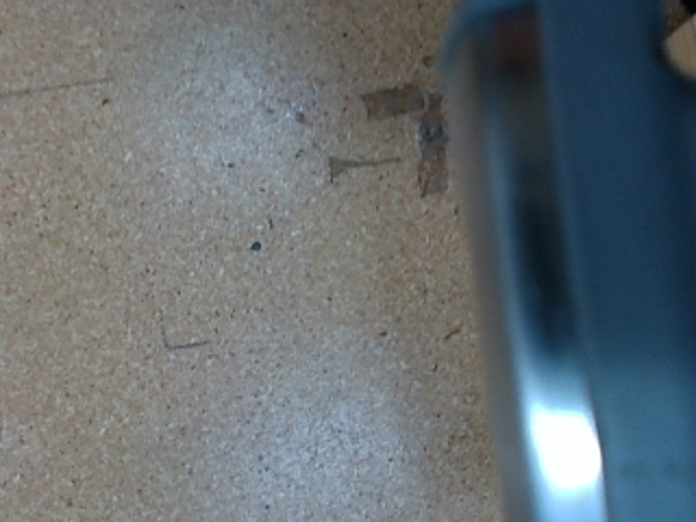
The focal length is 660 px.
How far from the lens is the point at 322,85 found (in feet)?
0.855

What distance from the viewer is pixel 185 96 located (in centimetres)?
26.0

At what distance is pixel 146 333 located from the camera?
254mm

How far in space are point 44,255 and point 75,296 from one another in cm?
2.0

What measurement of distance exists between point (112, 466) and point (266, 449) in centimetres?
5.8

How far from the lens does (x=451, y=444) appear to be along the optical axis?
25.2 cm

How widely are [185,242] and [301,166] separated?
0.175 feet

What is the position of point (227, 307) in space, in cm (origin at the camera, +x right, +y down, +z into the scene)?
(-5.0, 1.9, 25.5)

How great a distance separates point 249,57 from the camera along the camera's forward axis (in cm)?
26.1

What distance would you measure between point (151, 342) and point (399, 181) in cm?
11.3

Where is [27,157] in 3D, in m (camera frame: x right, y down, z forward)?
(-0.128, -0.039, 0.258)

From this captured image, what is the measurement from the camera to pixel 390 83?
261 mm

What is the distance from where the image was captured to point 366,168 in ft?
0.848

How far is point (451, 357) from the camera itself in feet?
0.834

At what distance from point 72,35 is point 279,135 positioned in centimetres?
9.0

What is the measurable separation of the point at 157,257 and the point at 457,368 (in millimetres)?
123

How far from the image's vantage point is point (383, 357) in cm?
25.4

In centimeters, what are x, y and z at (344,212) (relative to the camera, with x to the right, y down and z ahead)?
(-0.5, -1.8, 25.8)
